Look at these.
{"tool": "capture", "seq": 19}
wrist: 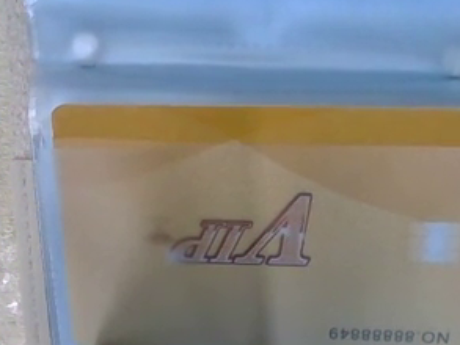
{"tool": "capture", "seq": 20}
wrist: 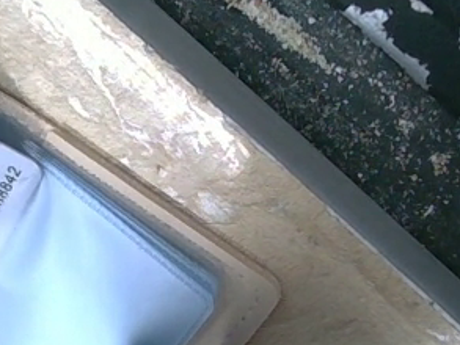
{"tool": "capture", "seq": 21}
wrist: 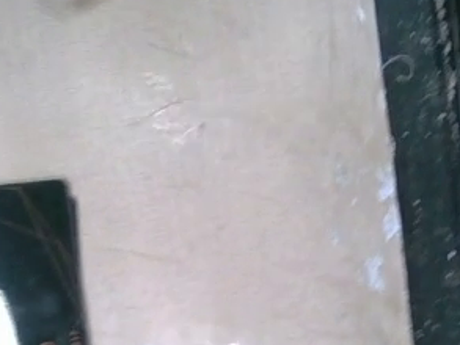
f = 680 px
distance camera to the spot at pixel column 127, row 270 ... 24.3 cm
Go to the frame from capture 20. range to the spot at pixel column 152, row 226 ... 14.2 cm
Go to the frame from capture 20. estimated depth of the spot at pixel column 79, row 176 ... 14.2 cm
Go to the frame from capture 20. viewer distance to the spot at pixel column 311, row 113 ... 14.1 cm
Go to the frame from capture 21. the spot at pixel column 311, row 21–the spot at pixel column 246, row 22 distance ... 2.2 cm
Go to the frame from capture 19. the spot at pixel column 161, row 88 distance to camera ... 13.4 cm
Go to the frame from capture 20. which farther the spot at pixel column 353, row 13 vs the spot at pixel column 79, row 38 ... the spot at pixel column 79, row 38
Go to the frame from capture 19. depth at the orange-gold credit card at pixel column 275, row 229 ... 13.5 cm
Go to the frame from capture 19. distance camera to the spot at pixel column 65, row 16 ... 13.8 cm
